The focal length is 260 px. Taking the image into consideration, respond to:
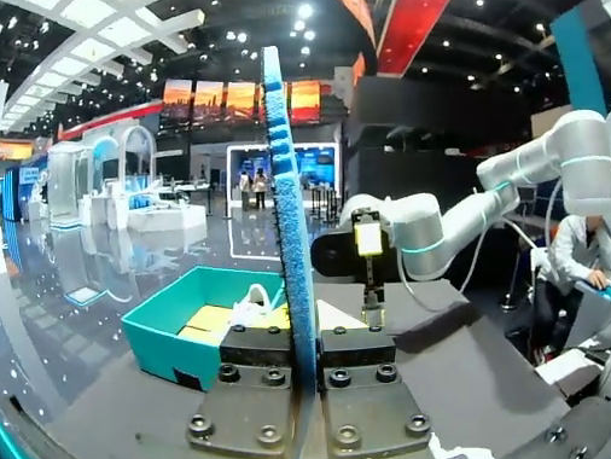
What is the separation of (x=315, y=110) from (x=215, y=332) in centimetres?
599.6

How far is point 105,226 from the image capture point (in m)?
4.763

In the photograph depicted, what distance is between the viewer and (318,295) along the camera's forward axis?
90.9 centimetres

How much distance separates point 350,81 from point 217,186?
415.2cm

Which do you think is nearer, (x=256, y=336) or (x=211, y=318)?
(x=256, y=336)

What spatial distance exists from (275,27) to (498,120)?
445.6 centimetres

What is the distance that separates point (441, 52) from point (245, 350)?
6.419 m

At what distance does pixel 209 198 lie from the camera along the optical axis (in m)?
5.738

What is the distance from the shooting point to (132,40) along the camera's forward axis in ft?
11.277

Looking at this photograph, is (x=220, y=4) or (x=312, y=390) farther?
(x=220, y=4)

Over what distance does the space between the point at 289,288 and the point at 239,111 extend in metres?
6.646

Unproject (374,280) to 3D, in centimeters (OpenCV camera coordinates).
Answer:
(9.3, 7.0, 33.2)

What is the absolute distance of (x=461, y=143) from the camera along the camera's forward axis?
2.474 metres

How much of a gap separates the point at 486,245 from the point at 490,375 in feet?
7.658

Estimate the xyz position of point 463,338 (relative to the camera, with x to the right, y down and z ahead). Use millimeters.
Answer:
(415, 305, 547)

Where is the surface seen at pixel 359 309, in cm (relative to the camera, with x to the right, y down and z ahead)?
(16.9, 26.1, 78.3)

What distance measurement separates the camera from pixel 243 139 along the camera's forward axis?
19.508ft

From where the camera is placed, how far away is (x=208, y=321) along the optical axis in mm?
677

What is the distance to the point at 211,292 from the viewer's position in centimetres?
76.4

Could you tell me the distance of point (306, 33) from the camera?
4145 millimetres

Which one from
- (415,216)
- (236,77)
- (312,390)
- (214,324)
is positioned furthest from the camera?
(236,77)

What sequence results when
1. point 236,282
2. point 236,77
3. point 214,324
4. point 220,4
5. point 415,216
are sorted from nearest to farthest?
1. point 415,216
2. point 214,324
3. point 236,282
4. point 220,4
5. point 236,77

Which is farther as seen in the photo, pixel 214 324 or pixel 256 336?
pixel 214 324
